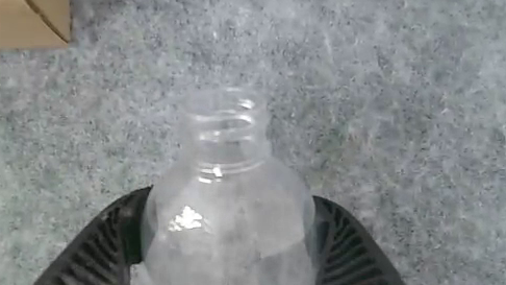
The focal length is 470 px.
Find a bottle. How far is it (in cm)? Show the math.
Pixel: (230, 252)
Edge pixels: (142, 234), (314, 234)
Size in pixels = 314 − 142 = 172 px
Physical size ≈ 4.6 cm
Depth = focal length × physical size / size in pixels = 470 × 4.6 / 172 = 12.6 cm
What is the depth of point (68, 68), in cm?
18.7
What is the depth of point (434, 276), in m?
0.19
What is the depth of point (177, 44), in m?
0.19
